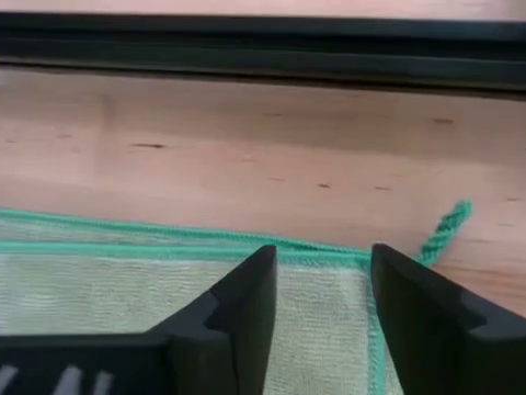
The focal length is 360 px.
<question>Specify the displacement of the fingertips to the green towel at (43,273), resolved along the gripper's left-right, up-down and forward-back axes. A rough figure will do.</question>
<answer>14 cm left, 4 cm down and 6 cm forward</answer>
